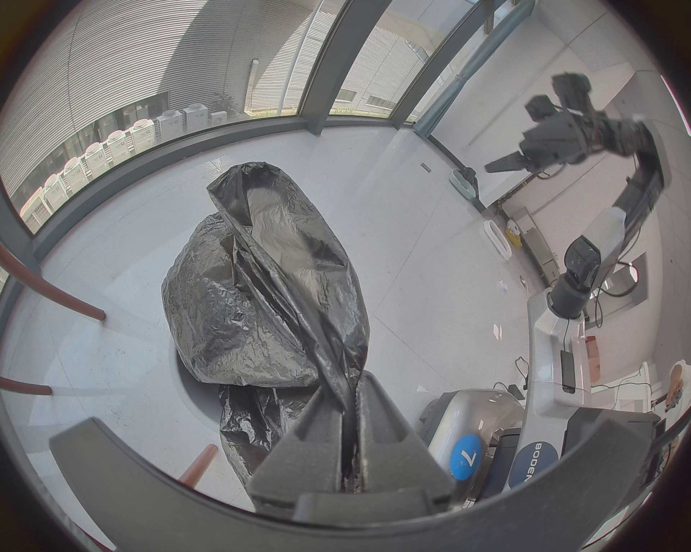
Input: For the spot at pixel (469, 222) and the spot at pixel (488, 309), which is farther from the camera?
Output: Probably the spot at pixel (469, 222).
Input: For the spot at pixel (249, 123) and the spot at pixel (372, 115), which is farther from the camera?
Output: Probably the spot at pixel (372, 115).
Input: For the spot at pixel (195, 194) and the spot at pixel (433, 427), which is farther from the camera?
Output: Probably the spot at pixel (195, 194).
